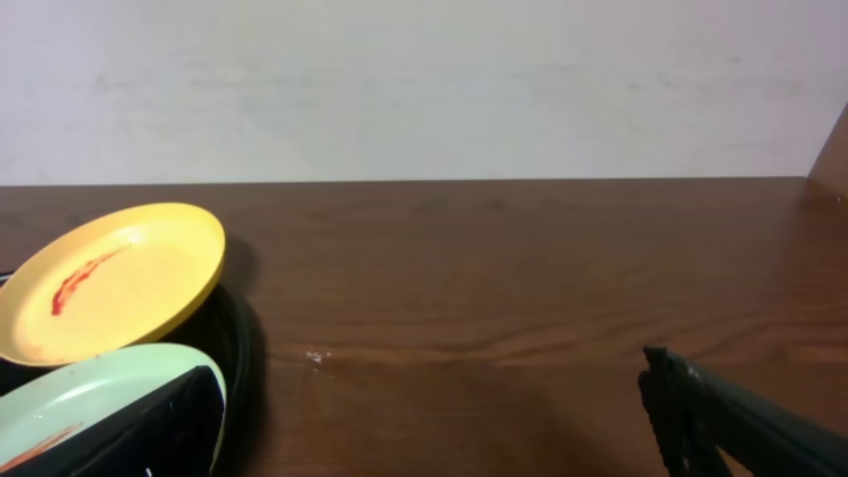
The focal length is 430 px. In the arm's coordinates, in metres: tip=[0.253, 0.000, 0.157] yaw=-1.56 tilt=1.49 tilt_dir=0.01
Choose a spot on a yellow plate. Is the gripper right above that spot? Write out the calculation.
Yellow plate: pixel (119, 280)
Where the gripper would land: below the image
Error right in the image ≈ -0.268 m
Error up in the image ≈ 0.243 m
Image right, in the arm's axes = (cos(yaw), sin(yaw)) = (cos(-1.56), sin(-1.56)) = (0.011, -1.000)
Image up, in the arm's axes = (-sin(yaw), cos(yaw)) = (1.000, 0.011)
Move = error right × image right + error up × image up = -0.268 × (0.011, -1.000) + 0.243 × (1.000, 0.011) = (0.240, 0.271) m
Goal = tip + move = (0.253, 0.000) + (0.240, 0.271) = (0.493, 0.271) m
Length of the move = √(0.240² + 0.271²) = 0.362 m
Lined up (within 0.02 m)? 0.362 ≥ 0.02, so no
